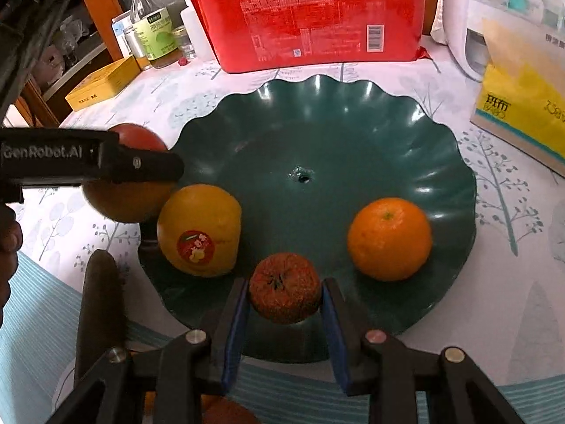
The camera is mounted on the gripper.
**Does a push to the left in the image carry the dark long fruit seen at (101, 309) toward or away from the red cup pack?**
away from

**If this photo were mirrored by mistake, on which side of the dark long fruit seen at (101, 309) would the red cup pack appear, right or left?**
left

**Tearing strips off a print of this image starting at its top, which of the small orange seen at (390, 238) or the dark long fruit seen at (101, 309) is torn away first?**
the small orange

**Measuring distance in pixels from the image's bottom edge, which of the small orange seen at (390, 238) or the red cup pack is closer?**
the small orange

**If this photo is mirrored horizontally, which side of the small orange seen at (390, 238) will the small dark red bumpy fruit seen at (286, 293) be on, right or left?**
right

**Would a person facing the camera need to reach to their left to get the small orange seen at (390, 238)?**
yes

